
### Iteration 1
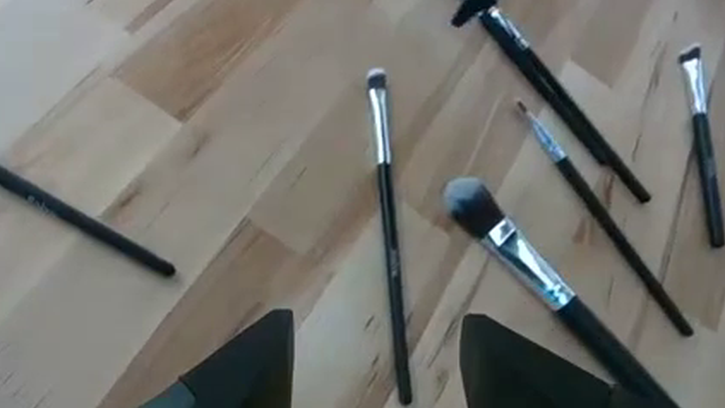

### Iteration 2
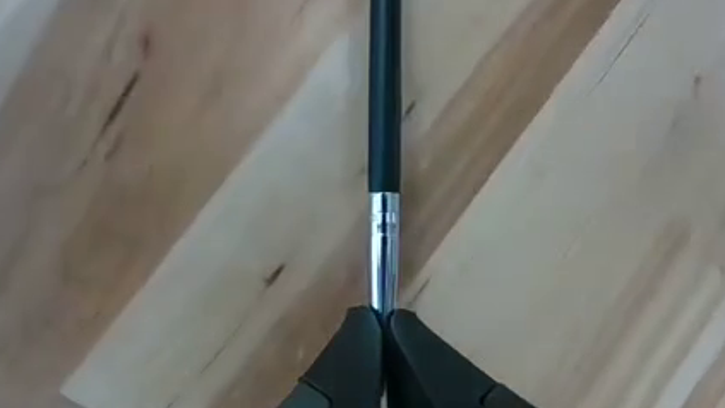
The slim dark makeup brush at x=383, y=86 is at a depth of 0.109 meters.
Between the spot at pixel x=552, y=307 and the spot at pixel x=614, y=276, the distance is 0.019 meters.
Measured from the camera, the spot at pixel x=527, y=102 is 0.124 meters away.
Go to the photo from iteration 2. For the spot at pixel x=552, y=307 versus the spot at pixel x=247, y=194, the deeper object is the spot at pixel x=552, y=307.
